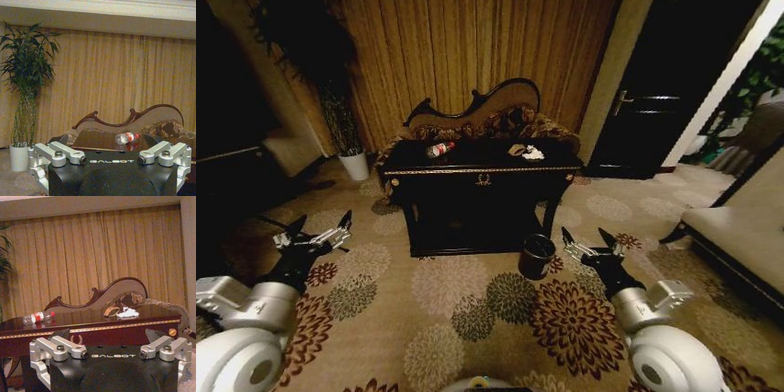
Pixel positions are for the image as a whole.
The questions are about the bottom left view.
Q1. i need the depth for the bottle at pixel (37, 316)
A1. approx. 1.02 meters

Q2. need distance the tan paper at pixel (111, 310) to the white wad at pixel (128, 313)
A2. approx. 0.10 meters

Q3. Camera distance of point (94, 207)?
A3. approx. 2.69 meters

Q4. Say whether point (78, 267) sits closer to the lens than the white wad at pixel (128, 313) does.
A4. no

